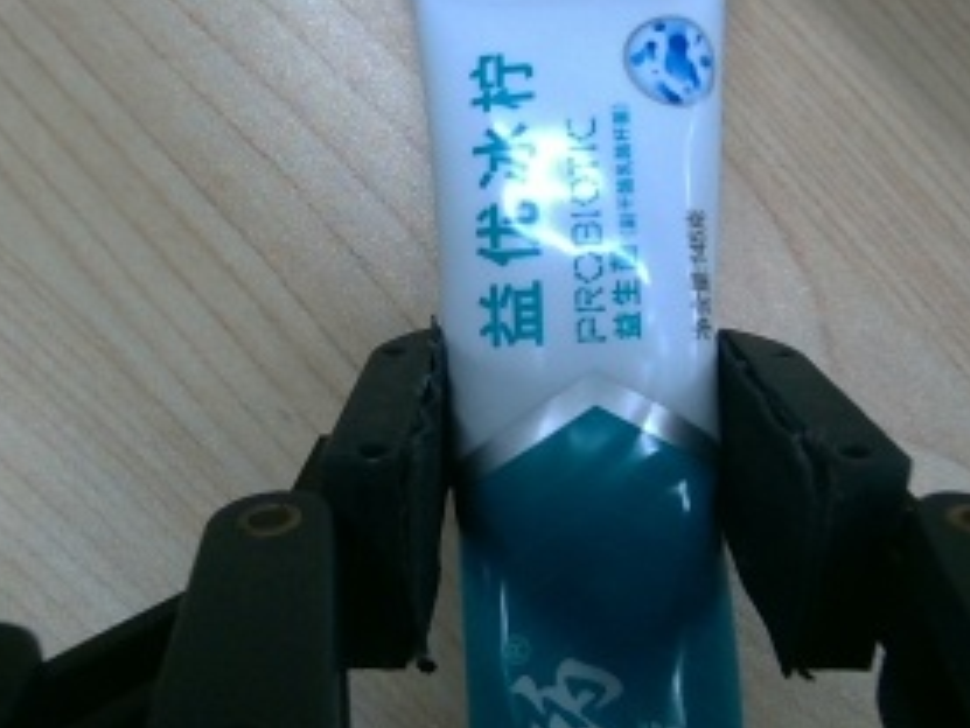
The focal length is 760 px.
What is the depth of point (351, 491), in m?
0.07
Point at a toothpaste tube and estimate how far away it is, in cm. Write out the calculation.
Position in the image: (572, 19)
Opposite edges: (446, 344), (712, 342)
Apparent size = sqrt((712 - 446)^2 + (344 - 342)^2) = 266 px
True size: about 3.0 cm
Distance = focal length * true size / apparent size = 760 * 3.0 / 266 = 8.6 cm
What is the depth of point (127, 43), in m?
0.11
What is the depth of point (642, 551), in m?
0.08
